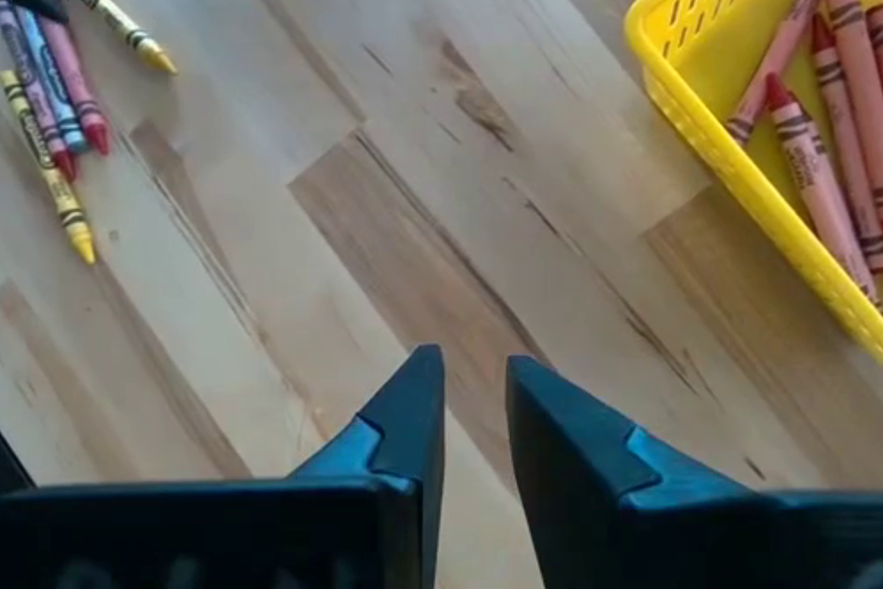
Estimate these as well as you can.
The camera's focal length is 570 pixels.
Suppose wrapping paper unrolled sideways across the frame reached the yellow crayon at 71,214 first and the pink-red crayon at 779,64 second. Which edge, left or right, did it start at?

Left

Which direction would be a mistaken instruction for sliding from the yellow crayon at 71,214 over to the pink-red crayon at 779,64 in this image, left or right?

Left

Is the left half of the image free of the part of the yellow bin at 708,13?

Yes

